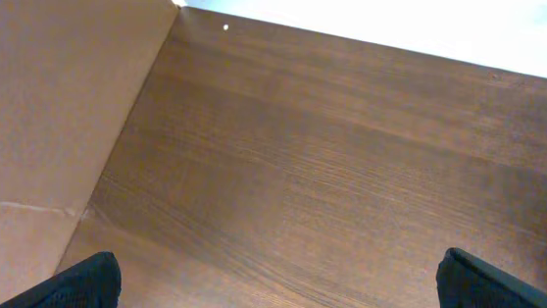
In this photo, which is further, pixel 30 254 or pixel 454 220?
pixel 30 254

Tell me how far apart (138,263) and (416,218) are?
1.403 ft

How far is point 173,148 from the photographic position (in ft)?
1.81

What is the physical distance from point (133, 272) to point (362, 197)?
1.224 feet

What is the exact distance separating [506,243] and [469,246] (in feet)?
0.16

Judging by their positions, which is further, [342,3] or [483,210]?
[342,3]

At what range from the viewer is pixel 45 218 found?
488mm

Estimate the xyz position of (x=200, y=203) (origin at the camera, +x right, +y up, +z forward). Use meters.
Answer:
(-0.116, -0.079, 0.514)

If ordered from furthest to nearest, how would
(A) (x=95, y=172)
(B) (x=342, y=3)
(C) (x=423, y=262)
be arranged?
(A) (x=95, y=172) > (B) (x=342, y=3) > (C) (x=423, y=262)

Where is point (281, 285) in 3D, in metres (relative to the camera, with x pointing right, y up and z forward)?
(0.012, -0.189, 0.454)

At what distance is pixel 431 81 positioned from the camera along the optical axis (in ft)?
1.62

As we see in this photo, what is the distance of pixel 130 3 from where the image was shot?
52.3 centimetres

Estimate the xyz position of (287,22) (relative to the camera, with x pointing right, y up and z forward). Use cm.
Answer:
(2.6, 23.5, 56.6)

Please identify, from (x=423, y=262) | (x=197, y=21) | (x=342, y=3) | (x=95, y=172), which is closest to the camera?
(x=423, y=262)

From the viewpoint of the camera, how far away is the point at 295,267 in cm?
45.7

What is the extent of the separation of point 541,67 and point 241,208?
0.49 meters

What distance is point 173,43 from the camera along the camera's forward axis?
616mm

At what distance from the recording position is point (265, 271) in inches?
18.27

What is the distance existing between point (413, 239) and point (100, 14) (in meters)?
0.56

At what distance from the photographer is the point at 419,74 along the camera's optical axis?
1.644 feet

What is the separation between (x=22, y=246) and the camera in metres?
0.47

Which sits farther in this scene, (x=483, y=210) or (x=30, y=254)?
(x=30, y=254)

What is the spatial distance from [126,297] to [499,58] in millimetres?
672
